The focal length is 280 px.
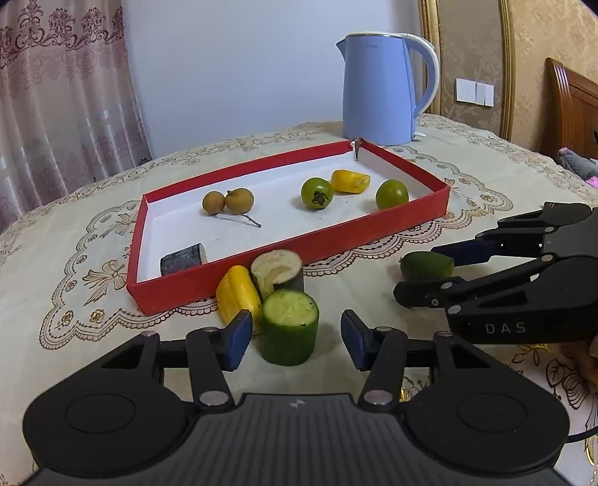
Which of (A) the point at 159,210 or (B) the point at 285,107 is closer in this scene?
(A) the point at 159,210

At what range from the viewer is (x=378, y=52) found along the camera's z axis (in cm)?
40.4

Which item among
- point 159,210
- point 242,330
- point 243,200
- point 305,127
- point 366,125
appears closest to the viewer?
point 242,330

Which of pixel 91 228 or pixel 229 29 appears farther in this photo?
pixel 229 29

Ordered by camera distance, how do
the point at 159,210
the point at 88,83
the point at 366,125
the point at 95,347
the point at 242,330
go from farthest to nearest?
the point at 88,83, the point at 366,125, the point at 159,210, the point at 95,347, the point at 242,330

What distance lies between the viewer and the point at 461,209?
28.6 cm

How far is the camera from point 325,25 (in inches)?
33.36

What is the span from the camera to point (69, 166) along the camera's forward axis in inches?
28.11

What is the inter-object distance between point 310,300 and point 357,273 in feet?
0.275

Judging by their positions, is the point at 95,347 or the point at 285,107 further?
the point at 285,107

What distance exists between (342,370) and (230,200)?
212 mm

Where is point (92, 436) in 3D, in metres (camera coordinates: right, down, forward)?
(-0.045, 0.041, 0.038)

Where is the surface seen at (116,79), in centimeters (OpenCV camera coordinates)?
(-82.0, -76.3, 89.4)

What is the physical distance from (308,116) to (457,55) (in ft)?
2.293

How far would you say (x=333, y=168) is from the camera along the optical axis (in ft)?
1.285

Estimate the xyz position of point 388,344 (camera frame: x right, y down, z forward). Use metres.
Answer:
(0.031, 0.032, 0.087)

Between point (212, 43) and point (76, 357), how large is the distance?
123.4cm

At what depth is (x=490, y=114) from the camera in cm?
80.2

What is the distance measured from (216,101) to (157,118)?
304mm

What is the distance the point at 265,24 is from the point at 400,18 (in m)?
0.541

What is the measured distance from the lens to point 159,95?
1.027m

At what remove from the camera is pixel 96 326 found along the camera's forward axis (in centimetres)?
18.6

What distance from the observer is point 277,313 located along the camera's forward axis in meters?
0.142
